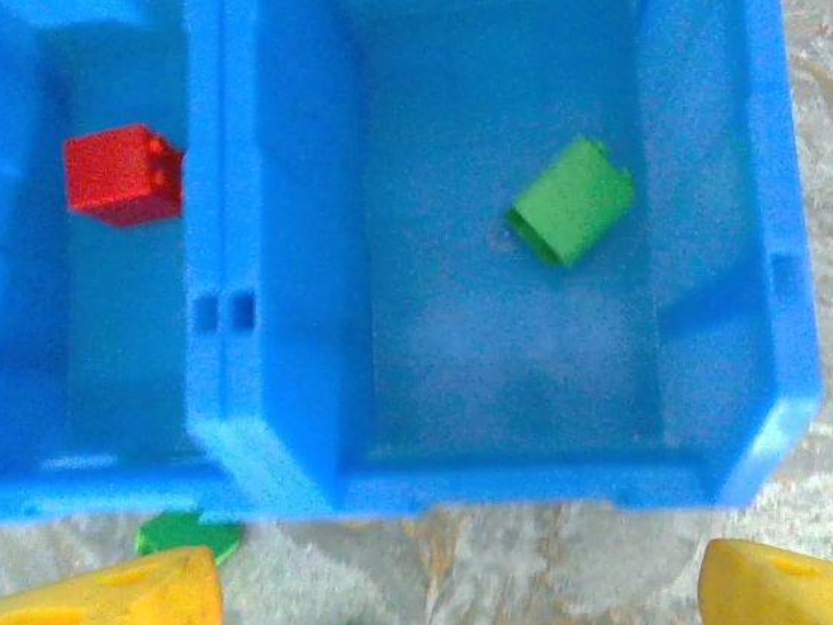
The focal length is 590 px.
Say the move that gets the fingers lined up with the green lego at 573,219. [centimetres] A rough figure will do.
5 right / 2 up
How far laterally do the gripper fingers have to travel to be aligned with the red lego at 121,176, in centimetres? A rough figure will do.
14 left
What is the remaining forward travel for the fingers to reach the green lego at 573,219, in centimetres? A rough figure will do. Digits only.
17
Per the end effector's camera, does it need to go up or down to point at the red lego at 121,176?
up
